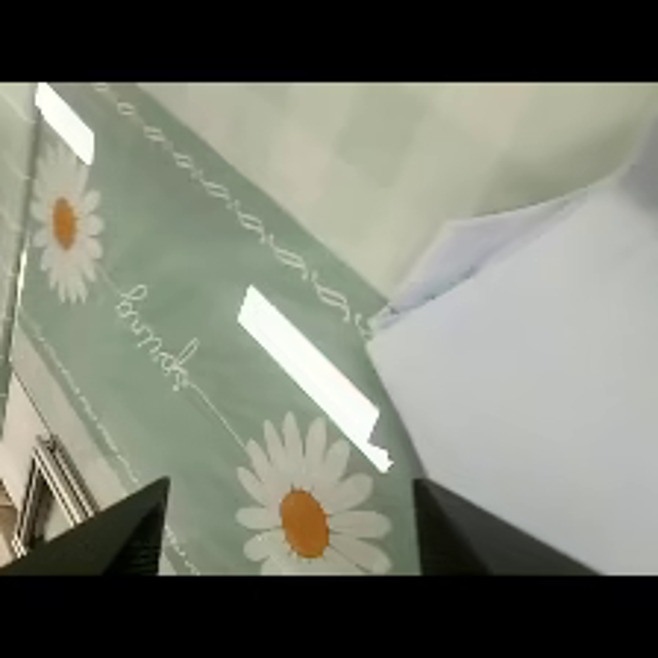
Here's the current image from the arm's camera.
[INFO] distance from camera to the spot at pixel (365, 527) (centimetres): 31.7
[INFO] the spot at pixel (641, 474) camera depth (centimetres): 21.7
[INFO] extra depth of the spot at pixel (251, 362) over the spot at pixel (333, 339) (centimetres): 5.0
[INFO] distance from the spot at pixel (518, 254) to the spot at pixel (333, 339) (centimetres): 10.1
